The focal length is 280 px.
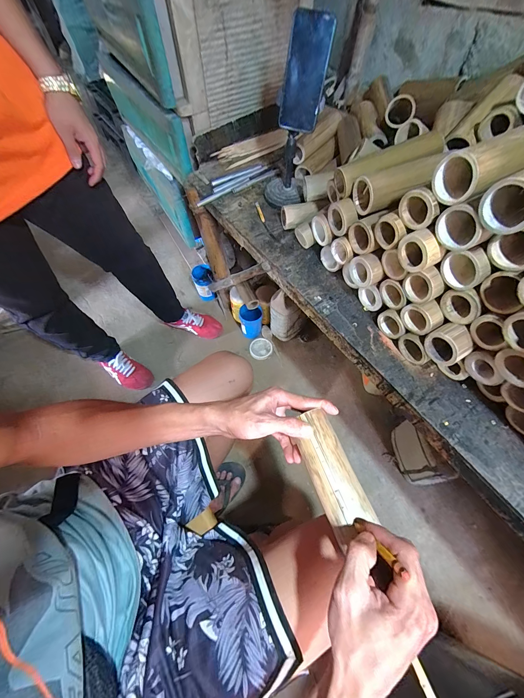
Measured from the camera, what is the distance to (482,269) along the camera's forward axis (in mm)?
361

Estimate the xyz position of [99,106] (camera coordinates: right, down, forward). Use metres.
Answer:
(-1.172, -1.757, 2.052)

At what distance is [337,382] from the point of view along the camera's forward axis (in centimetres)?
105.0

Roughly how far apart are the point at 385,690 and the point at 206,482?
1.185 ft

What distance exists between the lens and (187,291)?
4.247ft

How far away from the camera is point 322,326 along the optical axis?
57.5cm

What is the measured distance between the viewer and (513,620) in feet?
2.380

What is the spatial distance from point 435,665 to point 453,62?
1340mm

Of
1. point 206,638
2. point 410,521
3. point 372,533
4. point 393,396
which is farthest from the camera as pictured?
point 410,521

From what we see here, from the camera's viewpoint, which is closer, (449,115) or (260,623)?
(260,623)

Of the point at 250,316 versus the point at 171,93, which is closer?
the point at 171,93

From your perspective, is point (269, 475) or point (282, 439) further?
point (269, 475)

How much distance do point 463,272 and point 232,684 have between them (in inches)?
22.96

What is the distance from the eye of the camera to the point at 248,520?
83.7cm

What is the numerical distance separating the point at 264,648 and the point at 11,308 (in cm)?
78.0

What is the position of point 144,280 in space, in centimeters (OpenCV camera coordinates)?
(-36.0, -21.0, 86.9)

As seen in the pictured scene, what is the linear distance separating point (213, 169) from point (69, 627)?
930 mm

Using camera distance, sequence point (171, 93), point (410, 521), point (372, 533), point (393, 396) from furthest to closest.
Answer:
point (410, 521) → point (171, 93) → point (393, 396) → point (372, 533)

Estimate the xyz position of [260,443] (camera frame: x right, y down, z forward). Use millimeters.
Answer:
(-4, 312, 934)

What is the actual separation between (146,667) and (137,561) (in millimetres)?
111

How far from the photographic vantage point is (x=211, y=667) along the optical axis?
0.307 m

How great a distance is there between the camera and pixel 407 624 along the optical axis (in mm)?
222

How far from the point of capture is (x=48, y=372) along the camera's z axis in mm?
1164
